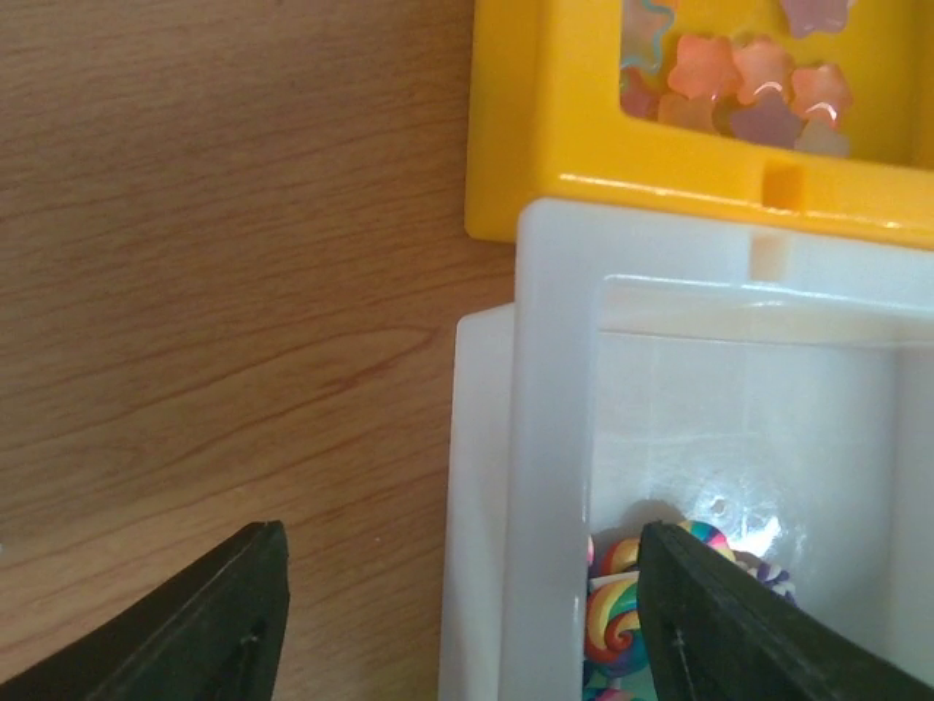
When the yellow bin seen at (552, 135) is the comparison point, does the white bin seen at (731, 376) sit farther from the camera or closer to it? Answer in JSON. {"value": "farther"}
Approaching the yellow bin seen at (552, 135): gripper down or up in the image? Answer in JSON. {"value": "up"}
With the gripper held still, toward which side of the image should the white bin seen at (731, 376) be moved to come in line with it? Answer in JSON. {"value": "left"}
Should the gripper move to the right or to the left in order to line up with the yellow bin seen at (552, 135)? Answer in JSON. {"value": "right"}
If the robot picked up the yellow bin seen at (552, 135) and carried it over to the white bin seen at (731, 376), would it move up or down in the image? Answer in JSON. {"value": "down"}
